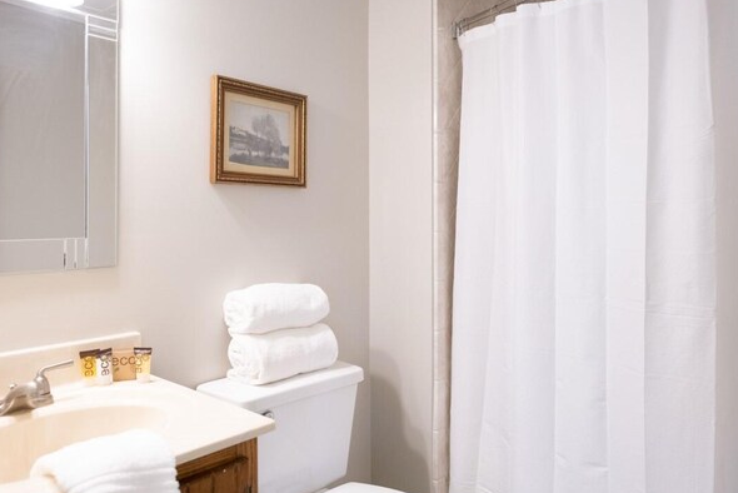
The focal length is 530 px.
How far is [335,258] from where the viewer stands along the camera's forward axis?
6.18ft

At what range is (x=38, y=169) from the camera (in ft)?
3.97

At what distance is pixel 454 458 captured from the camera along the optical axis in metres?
1.77

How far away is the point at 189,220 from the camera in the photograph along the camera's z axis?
147 centimetres

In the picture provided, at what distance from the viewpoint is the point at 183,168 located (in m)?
1.45

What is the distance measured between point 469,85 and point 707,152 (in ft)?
2.55

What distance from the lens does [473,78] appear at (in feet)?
5.74

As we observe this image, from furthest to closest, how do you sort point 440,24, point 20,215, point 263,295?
point 440,24 → point 263,295 → point 20,215

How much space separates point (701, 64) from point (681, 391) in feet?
2.49

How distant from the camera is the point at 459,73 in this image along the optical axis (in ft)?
6.11

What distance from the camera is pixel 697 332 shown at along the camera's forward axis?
1.20 metres

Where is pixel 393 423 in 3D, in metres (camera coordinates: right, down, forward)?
(0.09, 0.66, 1.96)

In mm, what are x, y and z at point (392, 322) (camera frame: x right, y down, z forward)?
(86, 281, 1943)

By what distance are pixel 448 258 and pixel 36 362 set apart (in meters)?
1.24

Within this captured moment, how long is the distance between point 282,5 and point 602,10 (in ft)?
3.15

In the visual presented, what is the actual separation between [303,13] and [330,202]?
0.63 metres

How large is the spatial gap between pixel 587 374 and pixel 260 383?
0.89m

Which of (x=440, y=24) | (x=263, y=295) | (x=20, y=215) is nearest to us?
(x=20, y=215)

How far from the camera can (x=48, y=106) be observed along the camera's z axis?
122cm

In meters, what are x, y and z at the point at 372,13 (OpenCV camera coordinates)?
(0.01, -0.88, 2.00)

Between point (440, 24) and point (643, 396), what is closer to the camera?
point (643, 396)

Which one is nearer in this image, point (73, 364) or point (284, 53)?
point (73, 364)

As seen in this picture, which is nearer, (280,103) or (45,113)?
(45,113)
